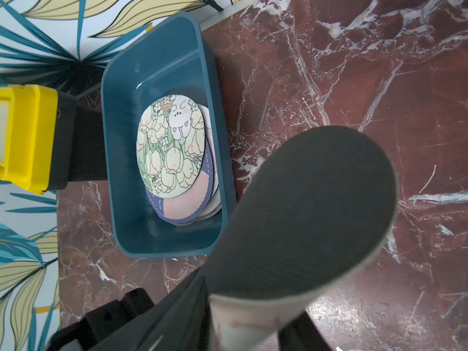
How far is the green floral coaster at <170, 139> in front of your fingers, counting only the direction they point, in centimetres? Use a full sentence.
Counting only the direction the gripper points, the green floral coaster at <170, 139> is ahead of the jaw tips by 28.0 centimetres.
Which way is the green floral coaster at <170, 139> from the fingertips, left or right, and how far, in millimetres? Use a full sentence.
Relative to the jaws, the side-to-side position of the green floral coaster at <170, 139> is 129 millimetres left.
